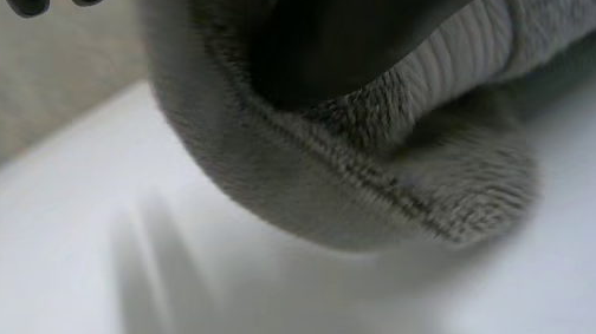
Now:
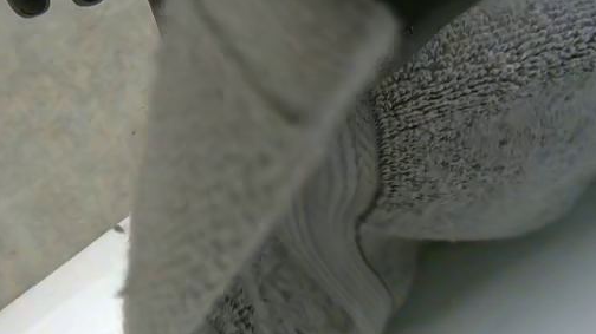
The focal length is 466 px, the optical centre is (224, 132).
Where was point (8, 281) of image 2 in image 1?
[11, 137]
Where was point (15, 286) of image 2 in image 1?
[18, 143]
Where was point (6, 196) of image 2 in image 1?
[10, 48]
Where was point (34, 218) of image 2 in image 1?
[39, 75]
